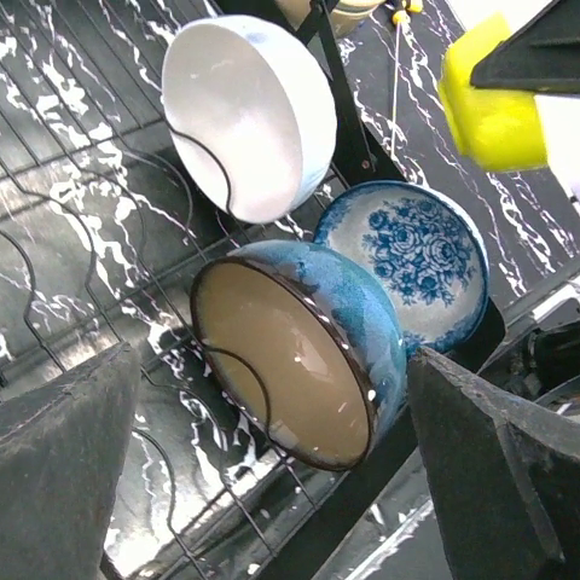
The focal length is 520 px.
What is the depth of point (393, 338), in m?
0.232
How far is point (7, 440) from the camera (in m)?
0.080
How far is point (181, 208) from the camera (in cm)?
35.0
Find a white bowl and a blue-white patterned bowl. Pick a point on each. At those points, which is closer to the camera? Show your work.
White bowl: pixel (245, 83), depth ≈ 30.1 cm
Blue-white patterned bowl: pixel (394, 224), depth ≈ 36.0 cm
Comparison: 30.1 < 36.0
Answer: white bowl
